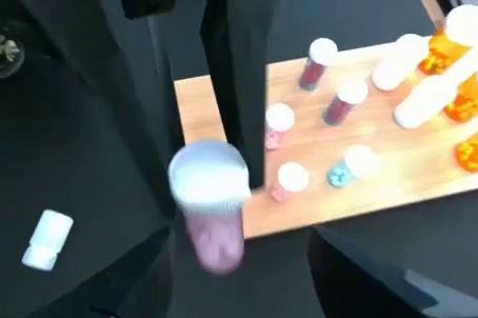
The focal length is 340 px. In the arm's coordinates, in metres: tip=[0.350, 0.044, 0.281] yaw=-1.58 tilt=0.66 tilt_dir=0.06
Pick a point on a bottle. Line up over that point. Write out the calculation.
Bottle: at (218, 241)
Where the gripper would land: (248, 251)
Error right in the image: about -0.011 m
Error up in the image: about 0.003 m
Image right, in the arm's axes = (cos(yaw), sin(yaw)) = (cos(-1.58), sin(-1.58)) = (-0.009, -1.000)
Image up, in the arm's axes = (-sin(yaw), cos(yaw)) = (1.000, -0.009)
Move = error right * image right + error up * image up = -0.011 * (-0.009, -1.000) + 0.003 * (1.000, -0.009) = (0.003, 0.011) m
Goal = tip + move = (0.350, 0.044) + (0.003, 0.011) = (0.353, 0.055) m
Length of the move = sqrt(0.003^2 + 0.011^2) = 0.011 m
Already lined up (within 0.02 m)? 0.011 < 0.02, so yes
